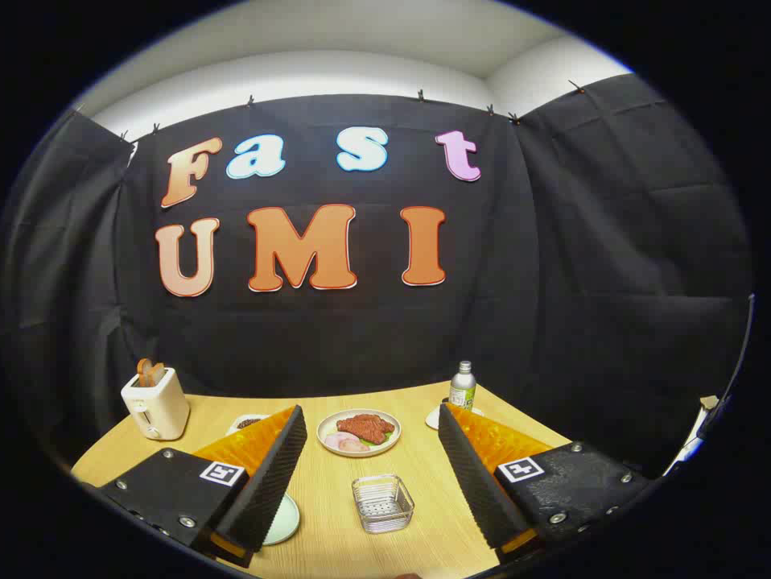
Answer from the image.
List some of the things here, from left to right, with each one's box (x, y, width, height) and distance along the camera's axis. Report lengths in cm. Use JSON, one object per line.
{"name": "orange letter", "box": [155, 218, 65, 79], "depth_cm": 71.2}
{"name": "orange letter", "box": [161, 137, 61, 72], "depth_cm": 68.9}
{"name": "blue letter", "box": [226, 134, 59, 45], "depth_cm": 73.6}
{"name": "orange letter", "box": [247, 205, 110, 87], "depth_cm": 80.0}
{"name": "plate with food", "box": [317, 408, 85, 49], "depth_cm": 52.8}
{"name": "blue letter", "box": [336, 126, 52, 46], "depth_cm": 79.0}
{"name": "orange letter", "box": [400, 206, 45, 80], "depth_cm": 86.5}
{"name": "pink letter", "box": [435, 130, 45, 51], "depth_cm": 84.1}
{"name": "bottle", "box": [449, 361, 27, 49], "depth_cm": 51.9}

